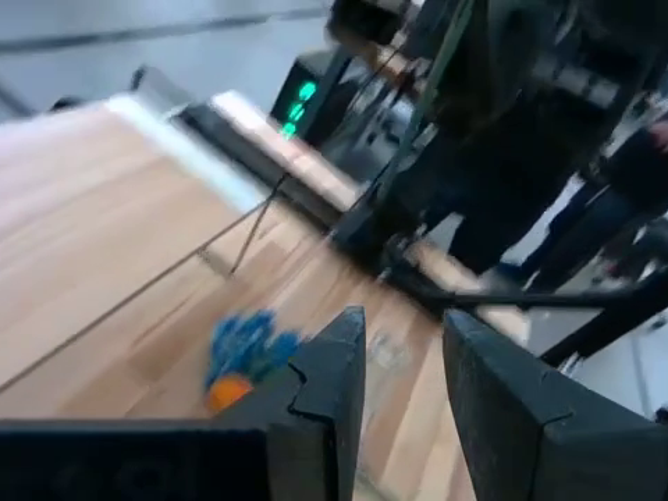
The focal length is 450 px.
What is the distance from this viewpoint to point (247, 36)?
10.244ft

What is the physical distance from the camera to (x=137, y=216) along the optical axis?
0.417 metres

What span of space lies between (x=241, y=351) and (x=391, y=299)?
0.305 meters

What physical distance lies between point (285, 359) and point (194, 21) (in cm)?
297.6

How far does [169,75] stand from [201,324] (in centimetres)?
219.0

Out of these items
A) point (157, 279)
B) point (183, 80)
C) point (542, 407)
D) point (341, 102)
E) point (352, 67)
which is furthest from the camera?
point (183, 80)

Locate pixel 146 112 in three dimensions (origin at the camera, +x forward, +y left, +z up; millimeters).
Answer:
(520, 208, 155)

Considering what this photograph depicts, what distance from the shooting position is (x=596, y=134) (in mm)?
258

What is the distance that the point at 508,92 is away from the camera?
0.251m

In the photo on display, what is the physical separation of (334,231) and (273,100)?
7.061ft

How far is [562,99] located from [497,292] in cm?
47.8

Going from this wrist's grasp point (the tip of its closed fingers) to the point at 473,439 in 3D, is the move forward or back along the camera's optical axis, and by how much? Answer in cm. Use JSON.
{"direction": "back", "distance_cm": 2.7}

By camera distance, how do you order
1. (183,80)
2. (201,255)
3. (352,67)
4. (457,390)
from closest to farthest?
1. (457,390)
2. (201,255)
3. (352,67)
4. (183,80)

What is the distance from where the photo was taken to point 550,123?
0.889ft

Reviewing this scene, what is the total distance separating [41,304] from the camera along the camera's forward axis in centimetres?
32.7

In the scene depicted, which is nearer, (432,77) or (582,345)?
(432,77)

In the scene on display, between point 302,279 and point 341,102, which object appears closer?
point 302,279

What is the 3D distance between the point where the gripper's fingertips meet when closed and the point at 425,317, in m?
0.657

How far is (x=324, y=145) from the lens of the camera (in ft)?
7.745

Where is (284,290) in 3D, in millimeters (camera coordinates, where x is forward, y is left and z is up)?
(643, 68, -56)

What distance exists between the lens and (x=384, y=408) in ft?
1.923

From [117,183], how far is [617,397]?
2.869 metres

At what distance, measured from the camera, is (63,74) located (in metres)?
2.030

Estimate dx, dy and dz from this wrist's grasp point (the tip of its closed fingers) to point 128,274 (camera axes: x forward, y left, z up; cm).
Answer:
(26.6, 18.3, 0.0)

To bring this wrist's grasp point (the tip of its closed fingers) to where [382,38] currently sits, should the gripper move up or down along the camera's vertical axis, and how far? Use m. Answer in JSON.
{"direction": "up", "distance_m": 0.159}

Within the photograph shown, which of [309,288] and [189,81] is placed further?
[189,81]

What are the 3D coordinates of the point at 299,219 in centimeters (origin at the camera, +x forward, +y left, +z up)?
(76.4, 5.6, 5.2)
